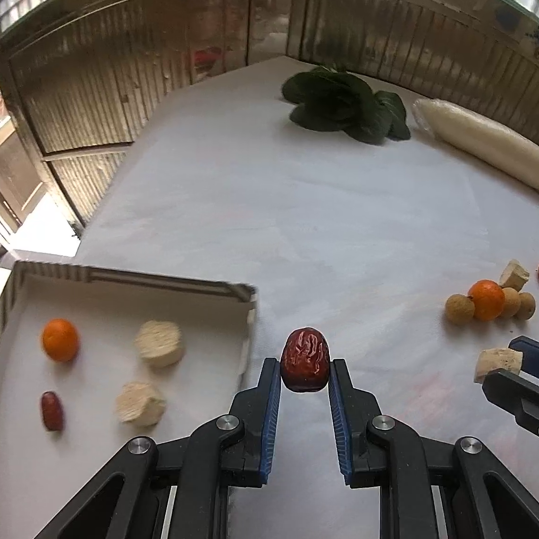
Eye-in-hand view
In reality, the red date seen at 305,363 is 2.0 centimetres wide.
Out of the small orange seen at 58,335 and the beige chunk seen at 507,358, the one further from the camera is the small orange.
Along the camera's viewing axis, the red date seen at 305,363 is 11.4 centimetres out.
